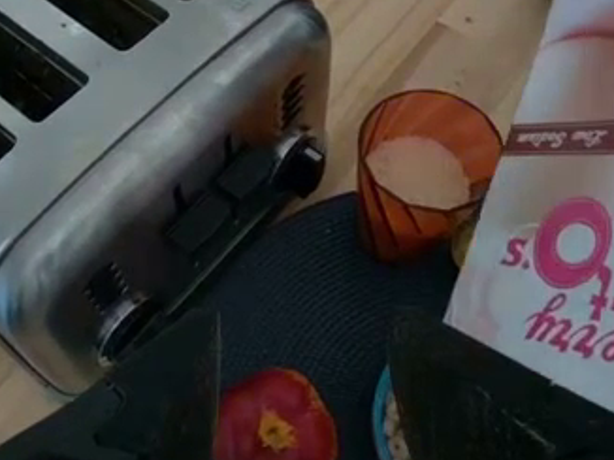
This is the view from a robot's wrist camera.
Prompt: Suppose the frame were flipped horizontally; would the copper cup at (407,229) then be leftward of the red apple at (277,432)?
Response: yes

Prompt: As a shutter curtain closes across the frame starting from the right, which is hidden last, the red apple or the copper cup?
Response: the red apple

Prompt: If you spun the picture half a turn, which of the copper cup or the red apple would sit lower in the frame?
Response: the copper cup

